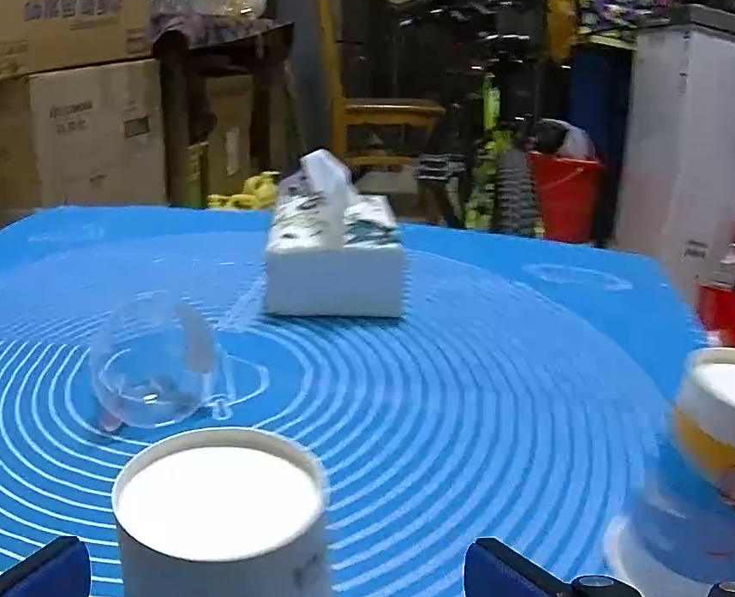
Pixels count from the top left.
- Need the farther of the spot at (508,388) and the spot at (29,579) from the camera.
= spot at (508,388)
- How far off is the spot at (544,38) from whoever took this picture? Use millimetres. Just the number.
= 2508
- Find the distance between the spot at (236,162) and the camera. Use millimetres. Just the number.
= 1824
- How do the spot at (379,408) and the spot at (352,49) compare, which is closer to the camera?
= spot at (379,408)
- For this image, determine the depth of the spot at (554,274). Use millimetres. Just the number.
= 535
